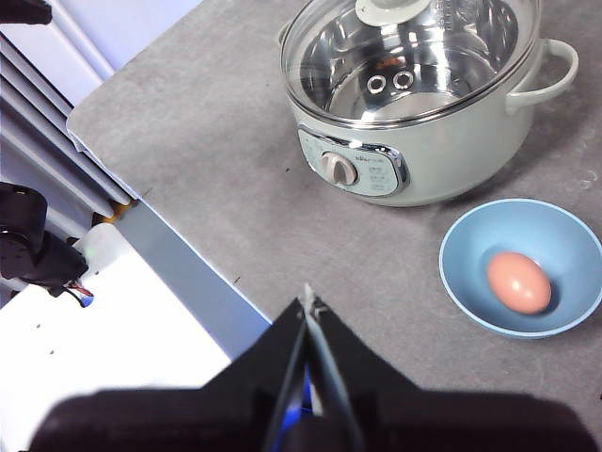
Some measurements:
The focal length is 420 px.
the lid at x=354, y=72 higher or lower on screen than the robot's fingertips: Higher.
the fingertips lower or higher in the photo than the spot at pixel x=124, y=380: Higher.
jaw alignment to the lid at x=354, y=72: 5.3 cm right, then 5.8 cm up.
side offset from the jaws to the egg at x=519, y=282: 17.6 cm right.
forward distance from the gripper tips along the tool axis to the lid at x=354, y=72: 39.5 cm.
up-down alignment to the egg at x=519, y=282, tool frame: 10.0 cm down.
